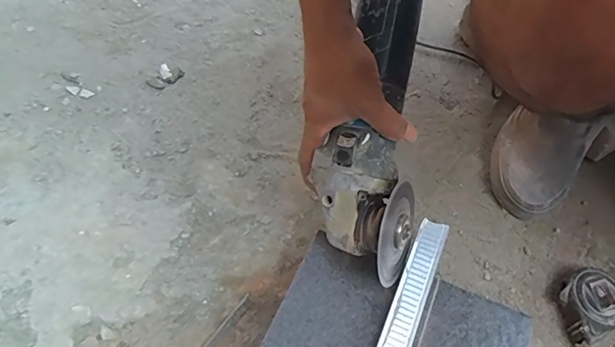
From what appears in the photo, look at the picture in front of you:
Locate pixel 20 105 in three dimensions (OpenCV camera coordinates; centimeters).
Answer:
(-34.5, -8.5, 60.5)

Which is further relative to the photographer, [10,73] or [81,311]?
[10,73]

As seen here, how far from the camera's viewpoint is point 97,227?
522mm

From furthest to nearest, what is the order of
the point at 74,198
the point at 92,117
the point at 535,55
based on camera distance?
the point at 92,117, the point at 74,198, the point at 535,55

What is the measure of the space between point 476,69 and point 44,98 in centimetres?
60.6

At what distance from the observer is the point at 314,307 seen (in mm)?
410

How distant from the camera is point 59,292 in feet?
1.584

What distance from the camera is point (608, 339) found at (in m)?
0.468

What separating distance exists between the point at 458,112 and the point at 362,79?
33.0 centimetres

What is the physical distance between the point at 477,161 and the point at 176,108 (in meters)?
0.409

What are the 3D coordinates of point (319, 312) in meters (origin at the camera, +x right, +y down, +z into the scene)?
(0.014, 0.122, 0.407)

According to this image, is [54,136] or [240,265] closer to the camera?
[240,265]

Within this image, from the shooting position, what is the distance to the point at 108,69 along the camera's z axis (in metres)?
0.647

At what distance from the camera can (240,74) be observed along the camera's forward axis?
25.94 inches

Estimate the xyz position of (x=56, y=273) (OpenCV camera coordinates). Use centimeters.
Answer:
(-24.3, 9.7, 49.2)

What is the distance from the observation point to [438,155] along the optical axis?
590mm

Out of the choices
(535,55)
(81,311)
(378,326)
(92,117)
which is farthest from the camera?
(92,117)

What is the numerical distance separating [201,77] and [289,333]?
0.391m

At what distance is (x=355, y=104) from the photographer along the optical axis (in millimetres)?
372

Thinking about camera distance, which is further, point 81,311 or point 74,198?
point 74,198

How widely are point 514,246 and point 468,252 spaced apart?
62 millimetres

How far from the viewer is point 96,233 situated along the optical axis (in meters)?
0.519

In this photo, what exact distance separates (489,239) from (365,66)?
0.976ft
